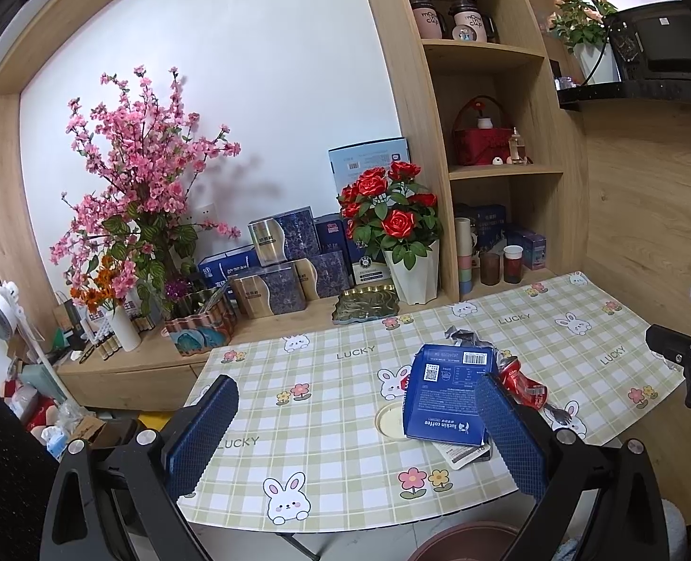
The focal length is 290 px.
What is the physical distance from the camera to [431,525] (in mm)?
597

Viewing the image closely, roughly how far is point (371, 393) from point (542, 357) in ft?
1.232

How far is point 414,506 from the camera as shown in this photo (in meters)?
0.311

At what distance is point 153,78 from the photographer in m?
0.803

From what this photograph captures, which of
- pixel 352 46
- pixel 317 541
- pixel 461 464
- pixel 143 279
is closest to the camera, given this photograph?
pixel 461 464

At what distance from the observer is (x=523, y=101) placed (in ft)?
2.375

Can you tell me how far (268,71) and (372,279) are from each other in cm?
90.6

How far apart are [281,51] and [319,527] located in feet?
4.409

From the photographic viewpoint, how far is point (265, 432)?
0.497 m

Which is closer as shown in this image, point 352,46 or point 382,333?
point 382,333

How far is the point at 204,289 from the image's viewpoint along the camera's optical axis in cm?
106.4

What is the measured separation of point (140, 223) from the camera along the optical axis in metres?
0.851

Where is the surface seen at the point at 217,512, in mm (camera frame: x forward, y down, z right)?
(331, 378, -216)

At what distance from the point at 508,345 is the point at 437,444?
0.302 meters

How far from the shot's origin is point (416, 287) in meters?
0.836

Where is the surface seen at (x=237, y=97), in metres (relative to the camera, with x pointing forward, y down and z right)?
(0.897, -0.699, -0.412)

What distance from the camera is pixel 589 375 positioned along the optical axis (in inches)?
16.06

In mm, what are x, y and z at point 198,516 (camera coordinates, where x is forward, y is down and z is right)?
(321, 390, -252)

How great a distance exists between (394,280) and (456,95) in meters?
0.752

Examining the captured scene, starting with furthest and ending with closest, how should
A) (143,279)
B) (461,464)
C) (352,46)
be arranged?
1. (143,279)
2. (352,46)
3. (461,464)

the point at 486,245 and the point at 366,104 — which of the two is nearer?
the point at 366,104

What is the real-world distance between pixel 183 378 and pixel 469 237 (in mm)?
1061

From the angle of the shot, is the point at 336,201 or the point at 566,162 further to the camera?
the point at 336,201
